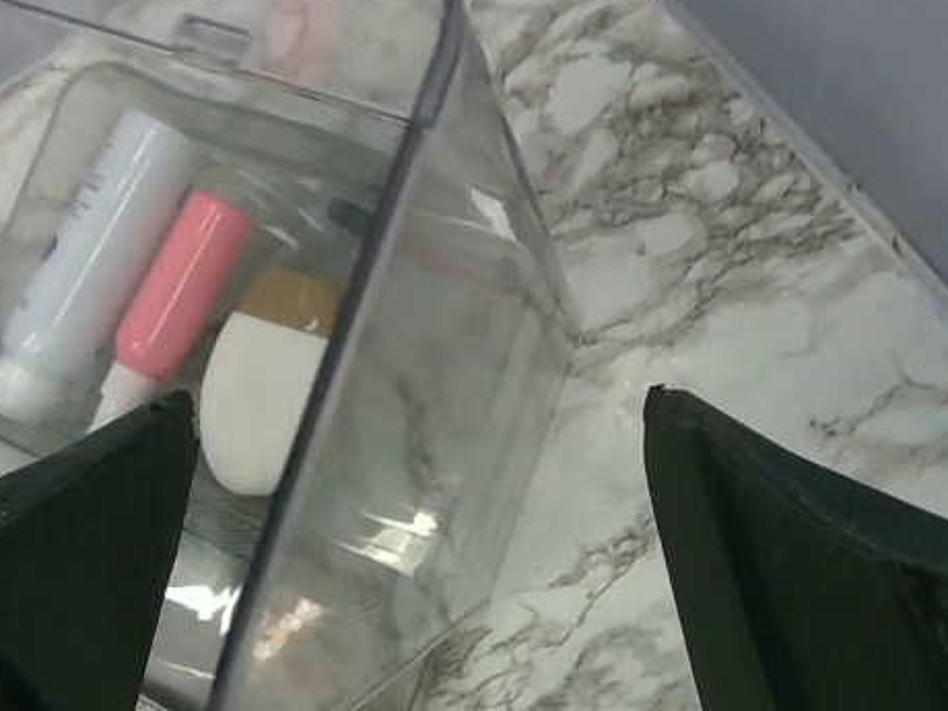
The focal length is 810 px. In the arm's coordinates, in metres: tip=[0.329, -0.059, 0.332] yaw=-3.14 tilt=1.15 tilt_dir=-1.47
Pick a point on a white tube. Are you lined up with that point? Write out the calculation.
White tube: pixel (124, 207)
Spot straight below the gripper: (574, 487)
Offset right in the image ~ -0.184 m
Offset up in the image ~ 0.122 m
Image right, in the arm's axes = (cos(yaw), sin(yaw)) = (cos(-3.14), sin(-3.14)) = (-1.000, -0.002)
Image up, in the arm's axes = (-sin(yaw), cos(yaw)) = (0.002, -1.000)
Move = offset right * image right + offset up * image up = -0.184 * (-1.000, -0.002) + 0.122 * (0.002, -1.000) = (0.184, -0.122) m
New position = tip + move = (0.329, -0.059) + (0.184, -0.122) = (0.513, -0.181) m
Distance to move = sqrt(0.184**2 + (-0.122)**2) = 0.221 m
Lined up (within 0.02 m)? 0.221 >= 0.02, so no
